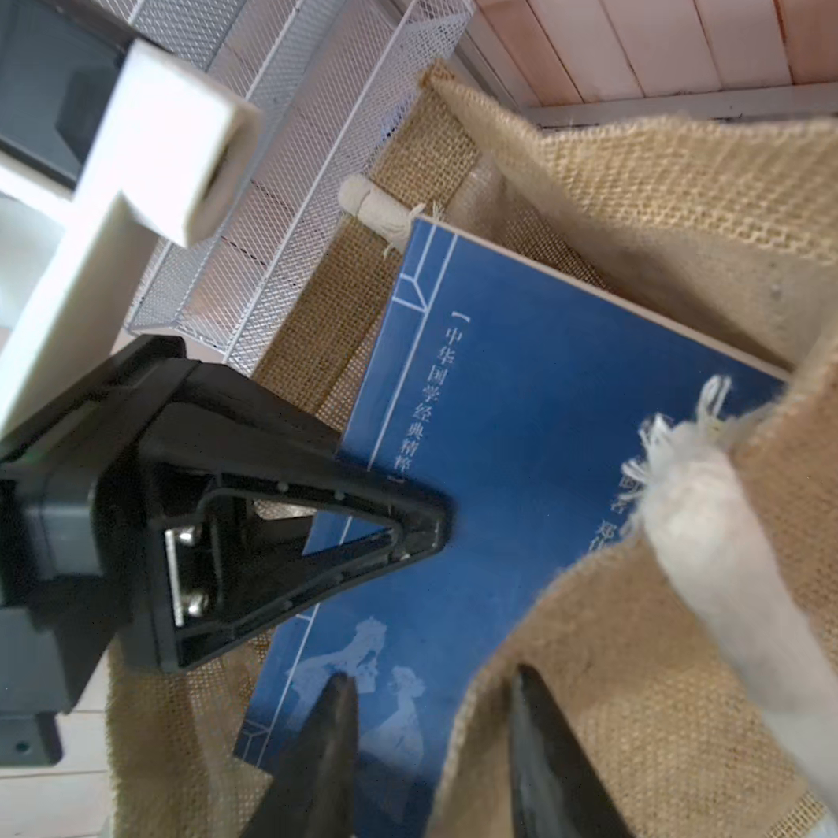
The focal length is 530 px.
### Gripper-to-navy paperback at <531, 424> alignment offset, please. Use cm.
2.2 centimeters right, then 2.2 centimeters up

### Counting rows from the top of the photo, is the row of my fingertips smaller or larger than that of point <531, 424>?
larger

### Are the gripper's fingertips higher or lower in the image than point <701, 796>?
higher

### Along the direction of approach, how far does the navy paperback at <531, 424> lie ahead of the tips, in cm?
5.6 centimeters

